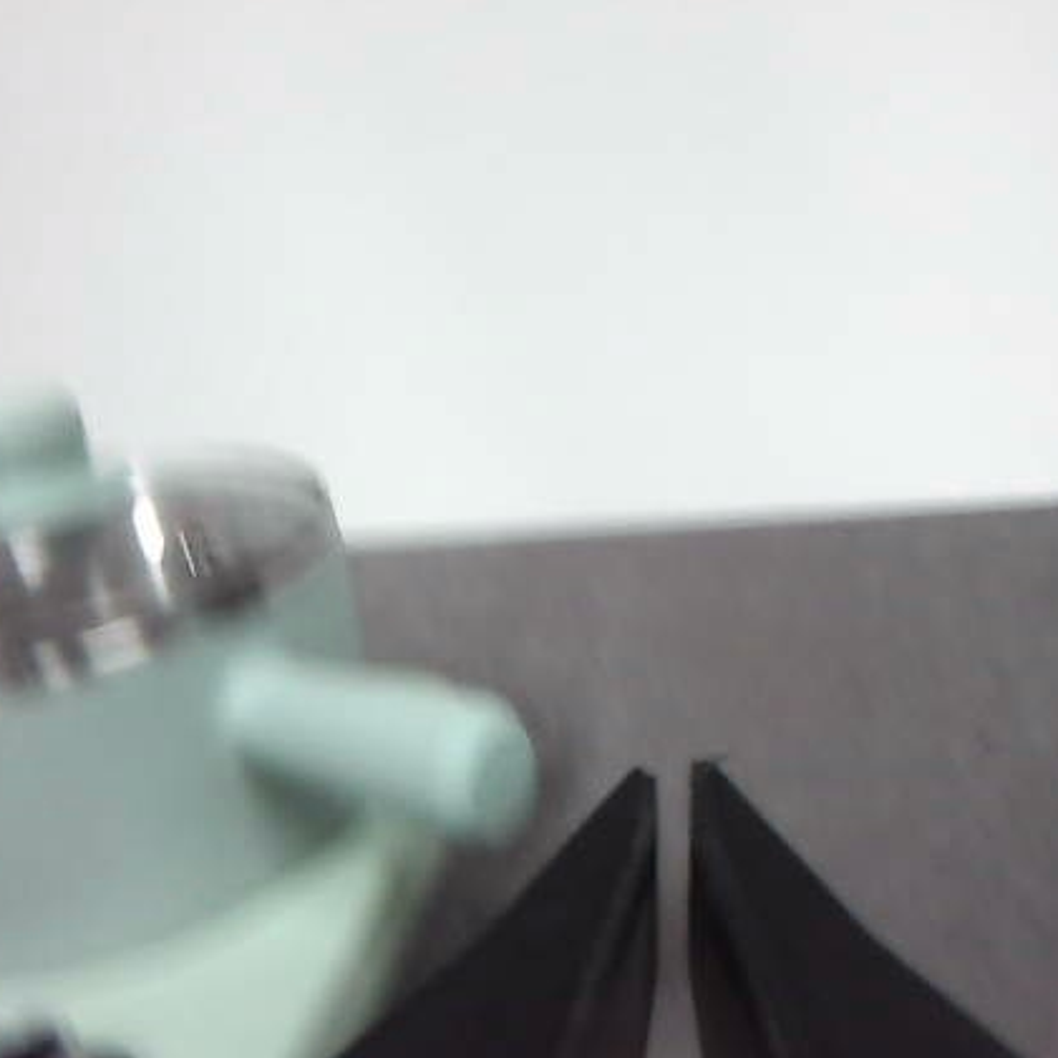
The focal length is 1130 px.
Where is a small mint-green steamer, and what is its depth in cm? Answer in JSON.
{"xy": [119, 714], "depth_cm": 28.3}
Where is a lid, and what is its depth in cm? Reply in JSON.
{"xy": [56, 580], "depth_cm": 34.8}
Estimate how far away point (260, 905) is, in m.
0.32
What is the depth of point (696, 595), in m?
0.63
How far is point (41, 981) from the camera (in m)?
0.29
